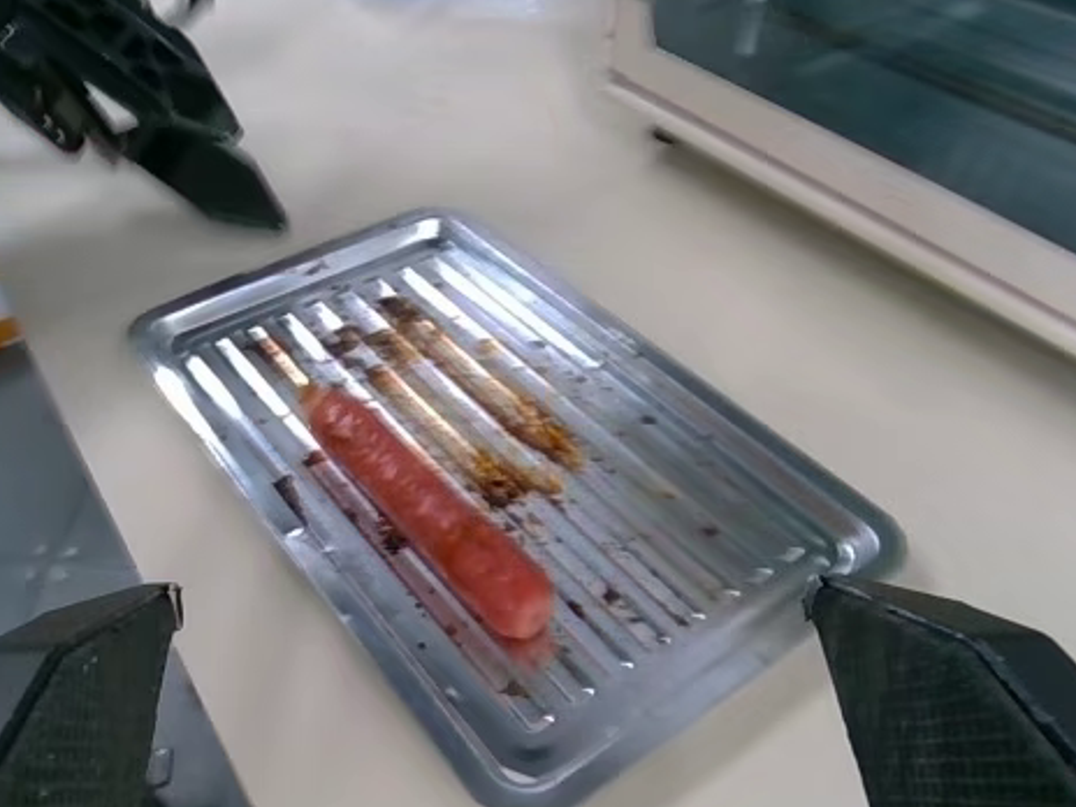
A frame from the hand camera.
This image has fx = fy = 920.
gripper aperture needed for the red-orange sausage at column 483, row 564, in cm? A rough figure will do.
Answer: That'd be about 2cm.
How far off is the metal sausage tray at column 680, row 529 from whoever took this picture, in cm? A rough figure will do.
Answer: I'd estimate 27cm.
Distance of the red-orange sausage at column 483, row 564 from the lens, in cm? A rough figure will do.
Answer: Close to 25cm.
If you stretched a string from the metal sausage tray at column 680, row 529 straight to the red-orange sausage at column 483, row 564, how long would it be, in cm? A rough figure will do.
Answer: roughly 7cm
